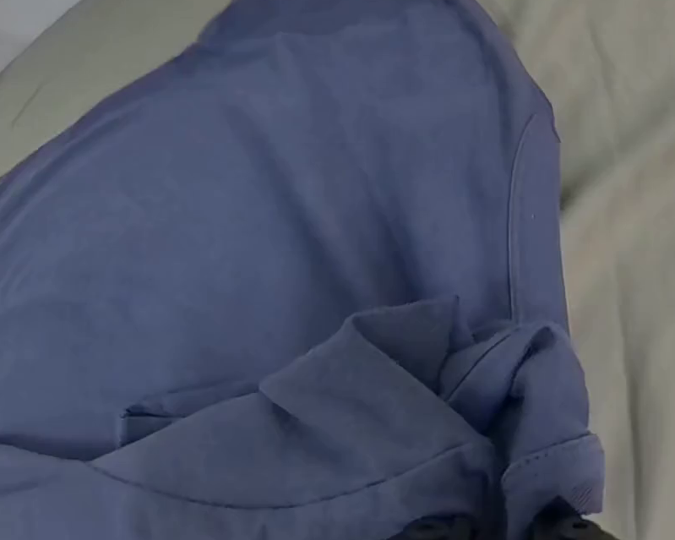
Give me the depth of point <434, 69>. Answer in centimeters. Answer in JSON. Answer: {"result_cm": 23}
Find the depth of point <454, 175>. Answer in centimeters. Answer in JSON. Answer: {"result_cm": 19}
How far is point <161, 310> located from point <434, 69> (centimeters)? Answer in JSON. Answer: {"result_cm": 18}
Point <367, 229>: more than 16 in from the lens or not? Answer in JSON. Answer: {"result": false}
